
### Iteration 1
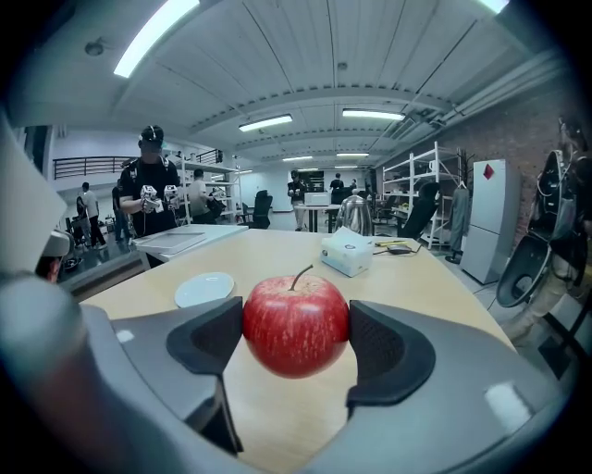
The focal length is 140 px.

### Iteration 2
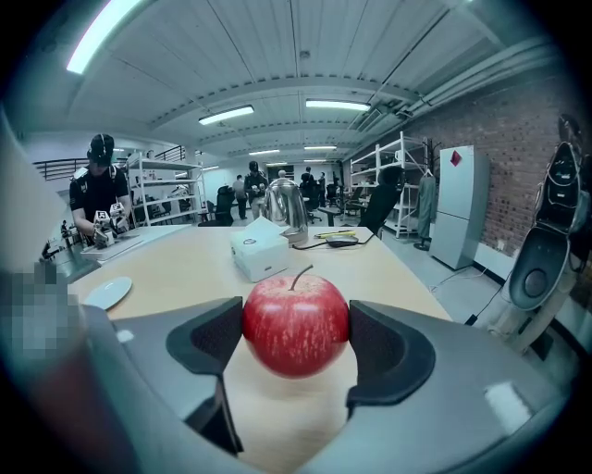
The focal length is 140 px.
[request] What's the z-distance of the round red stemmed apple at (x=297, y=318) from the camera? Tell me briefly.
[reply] 7cm from the camera.
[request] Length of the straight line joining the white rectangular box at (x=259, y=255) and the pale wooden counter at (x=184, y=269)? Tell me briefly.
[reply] Best guess: 23cm.
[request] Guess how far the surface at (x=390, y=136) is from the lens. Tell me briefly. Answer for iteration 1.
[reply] Close to 298cm.
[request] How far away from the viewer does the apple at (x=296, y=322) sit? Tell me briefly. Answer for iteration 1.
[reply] Somewhere near 7cm.
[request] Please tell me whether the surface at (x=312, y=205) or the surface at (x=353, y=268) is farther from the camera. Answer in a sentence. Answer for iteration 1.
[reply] It's the surface at (x=312, y=205).
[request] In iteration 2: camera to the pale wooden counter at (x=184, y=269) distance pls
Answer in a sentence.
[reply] It's about 30cm away.
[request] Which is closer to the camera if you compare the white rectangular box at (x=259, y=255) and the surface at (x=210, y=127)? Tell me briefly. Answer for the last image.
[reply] the white rectangular box at (x=259, y=255)
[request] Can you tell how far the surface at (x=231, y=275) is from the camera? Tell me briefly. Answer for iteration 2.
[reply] Roughly 29cm.
